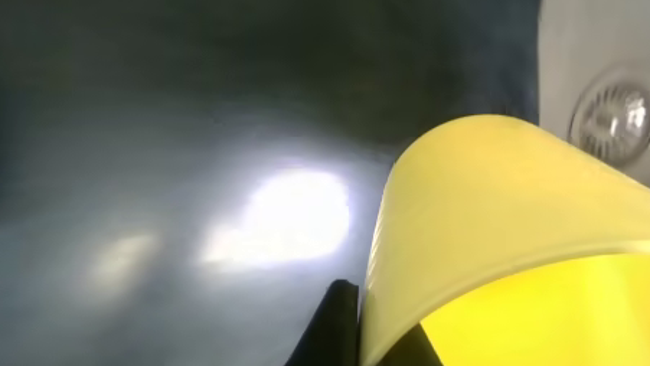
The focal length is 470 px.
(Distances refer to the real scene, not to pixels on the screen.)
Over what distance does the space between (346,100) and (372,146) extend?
24 mm

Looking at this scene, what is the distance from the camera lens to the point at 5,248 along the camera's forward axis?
191 mm

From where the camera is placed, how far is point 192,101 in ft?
0.629

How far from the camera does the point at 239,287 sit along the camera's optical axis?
8.44 inches

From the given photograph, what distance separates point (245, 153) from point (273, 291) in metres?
0.066

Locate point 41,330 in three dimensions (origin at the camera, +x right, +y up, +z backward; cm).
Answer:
(-11.9, -6.2, -20.1)

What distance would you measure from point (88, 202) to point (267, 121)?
8.0 centimetres

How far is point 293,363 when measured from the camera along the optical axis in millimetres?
72

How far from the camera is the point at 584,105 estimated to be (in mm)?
229

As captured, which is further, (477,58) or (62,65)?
(477,58)

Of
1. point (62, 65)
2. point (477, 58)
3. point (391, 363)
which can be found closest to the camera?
point (391, 363)

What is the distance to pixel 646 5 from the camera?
22.4 centimetres

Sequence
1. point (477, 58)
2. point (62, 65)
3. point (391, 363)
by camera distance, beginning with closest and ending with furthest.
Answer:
point (391, 363), point (62, 65), point (477, 58)

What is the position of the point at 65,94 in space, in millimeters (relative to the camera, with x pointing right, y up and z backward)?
(-100, 34, -181)

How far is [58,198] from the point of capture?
0.190 meters

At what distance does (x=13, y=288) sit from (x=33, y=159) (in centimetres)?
5.5

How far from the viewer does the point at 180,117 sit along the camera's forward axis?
0.192 metres

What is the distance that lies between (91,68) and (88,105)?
15mm

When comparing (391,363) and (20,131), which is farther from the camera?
(20,131)

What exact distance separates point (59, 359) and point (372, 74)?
18.3cm

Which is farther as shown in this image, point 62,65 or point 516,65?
point 516,65

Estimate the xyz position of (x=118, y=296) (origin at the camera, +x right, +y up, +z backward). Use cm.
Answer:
(-8.8, -4.8, -20.4)

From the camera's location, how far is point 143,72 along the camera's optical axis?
0.608ft
